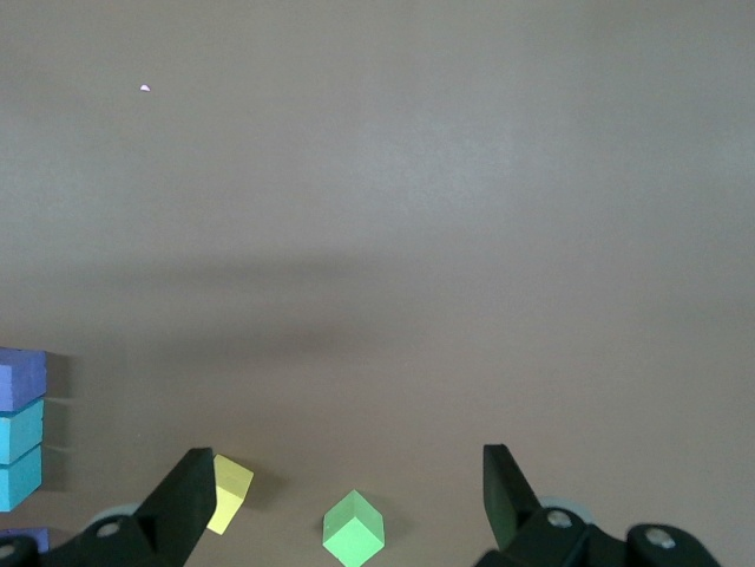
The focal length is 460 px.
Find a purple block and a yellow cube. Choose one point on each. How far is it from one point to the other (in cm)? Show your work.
Purple block: pixel (21, 366), depth ≈ 56.0 cm
Yellow cube: pixel (231, 477), depth ≈ 60.3 cm
Difference in the image plane ≈ 29.1 cm
Depth difference = 60.3 - 56.0 = 4.3 cm
Distance = √(difference in the image plane² + depth difference²) = √(29.1² + 4.3²) = 29.4 cm
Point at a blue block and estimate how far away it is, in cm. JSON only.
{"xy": [19, 477], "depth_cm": 58.4}
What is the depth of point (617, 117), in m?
0.58
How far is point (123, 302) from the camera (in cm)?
59.2
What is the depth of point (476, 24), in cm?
55.2
